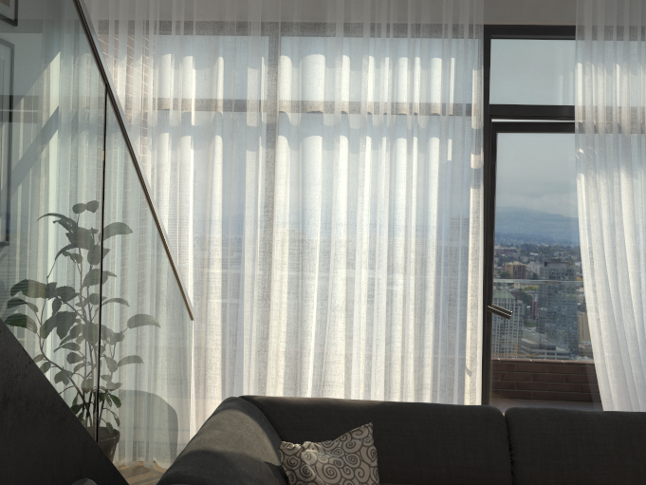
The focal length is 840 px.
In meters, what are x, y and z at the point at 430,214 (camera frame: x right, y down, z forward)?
(0.59, -0.16, 4.62)

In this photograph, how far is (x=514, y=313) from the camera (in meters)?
4.93

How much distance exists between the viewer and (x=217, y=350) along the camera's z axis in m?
4.71

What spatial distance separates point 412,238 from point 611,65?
4.52 feet

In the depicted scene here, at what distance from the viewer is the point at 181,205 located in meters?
4.65

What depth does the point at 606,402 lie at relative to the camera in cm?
421

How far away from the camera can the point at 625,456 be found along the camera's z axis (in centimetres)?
286

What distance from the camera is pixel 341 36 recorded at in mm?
4474

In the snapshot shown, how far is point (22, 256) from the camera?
1594 millimetres

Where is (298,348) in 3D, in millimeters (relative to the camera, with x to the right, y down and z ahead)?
(-133, 569, 4545)

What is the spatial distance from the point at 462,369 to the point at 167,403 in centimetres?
224

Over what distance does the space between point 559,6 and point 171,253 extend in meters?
2.87

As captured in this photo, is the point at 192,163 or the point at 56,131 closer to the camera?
the point at 56,131

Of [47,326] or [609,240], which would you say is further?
[609,240]

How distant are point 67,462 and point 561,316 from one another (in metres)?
3.64

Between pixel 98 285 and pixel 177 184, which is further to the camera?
pixel 177 184

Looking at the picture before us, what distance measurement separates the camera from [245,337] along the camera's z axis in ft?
14.9

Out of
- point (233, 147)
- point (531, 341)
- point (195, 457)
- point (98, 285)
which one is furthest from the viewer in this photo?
point (531, 341)

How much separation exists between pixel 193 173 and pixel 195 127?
0.81ft

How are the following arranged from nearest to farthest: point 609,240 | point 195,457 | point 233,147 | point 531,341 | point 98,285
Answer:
point 98,285
point 195,457
point 609,240
point 233,147
point 531,341

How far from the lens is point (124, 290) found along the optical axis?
88.8 inches

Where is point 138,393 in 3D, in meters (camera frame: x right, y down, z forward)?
(-0.53, 0.43, 2.43)

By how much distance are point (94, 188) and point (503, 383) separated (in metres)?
3.51
